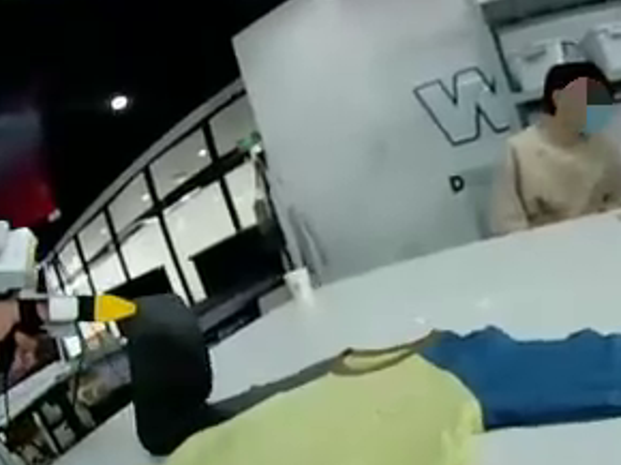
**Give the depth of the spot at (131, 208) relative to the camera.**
Its depth is about 5023 millimetres.

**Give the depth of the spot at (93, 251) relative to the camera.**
Its depth is about 5544 millimetres.

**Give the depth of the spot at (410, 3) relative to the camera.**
Its depth is about 2733 millimetres.

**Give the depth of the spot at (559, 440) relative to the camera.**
Its depth is about 218 millimetres.

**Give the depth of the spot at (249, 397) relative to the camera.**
Its depth is about 566 millimetres.

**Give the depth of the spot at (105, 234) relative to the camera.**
Its depth is about 5361 millimetres.

